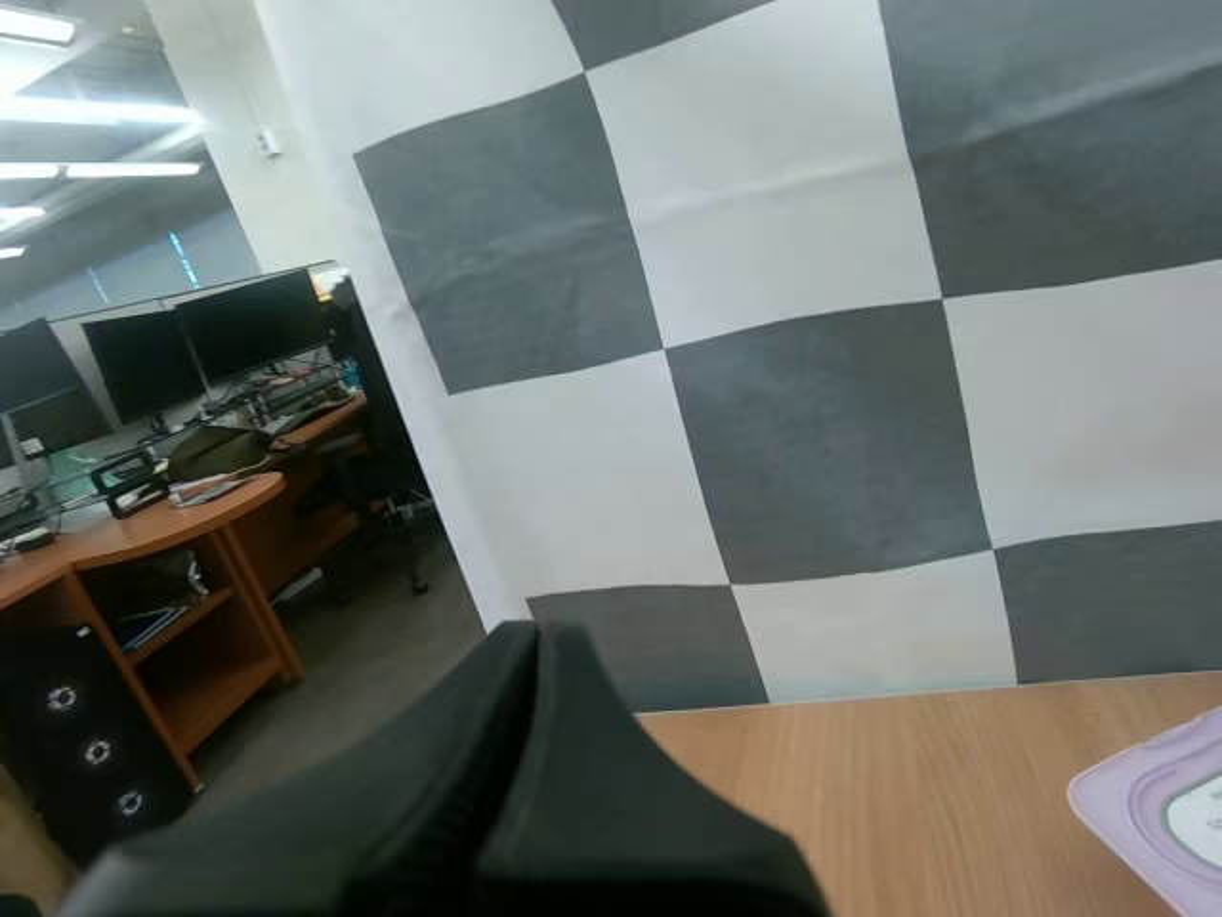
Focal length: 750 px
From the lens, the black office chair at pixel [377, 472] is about 3082 millimeters away.
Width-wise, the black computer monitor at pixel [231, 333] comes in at 293 millimeters.
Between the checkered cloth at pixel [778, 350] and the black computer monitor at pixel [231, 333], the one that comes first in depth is the checkered cloth.
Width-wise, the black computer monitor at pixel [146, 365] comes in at 310 millimeters.
